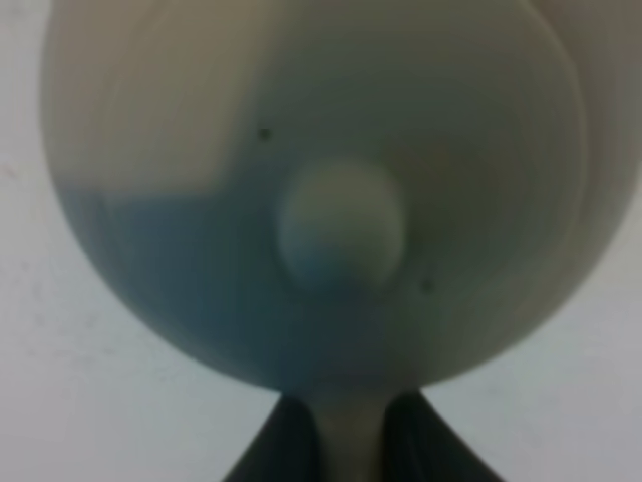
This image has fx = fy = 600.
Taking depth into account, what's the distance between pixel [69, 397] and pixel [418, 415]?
14.9 centimetres
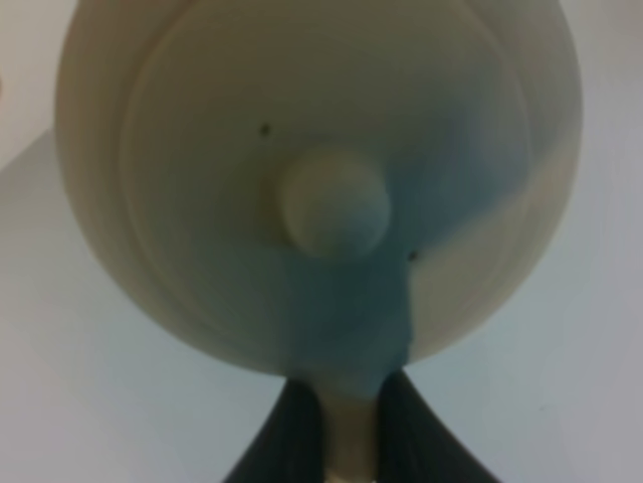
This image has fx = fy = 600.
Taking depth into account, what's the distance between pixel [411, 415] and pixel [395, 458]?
0.7 centimetres
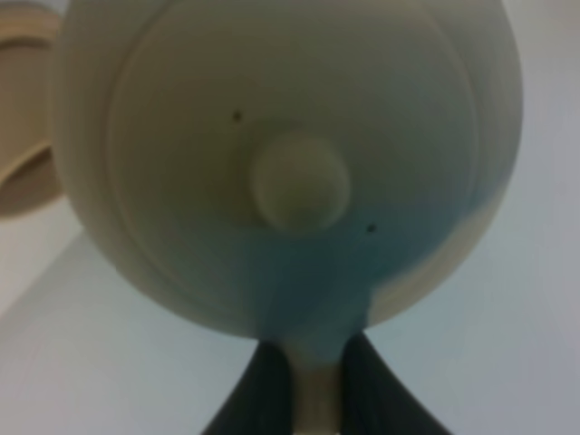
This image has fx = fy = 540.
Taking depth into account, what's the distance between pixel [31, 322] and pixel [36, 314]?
0.8 centimetres
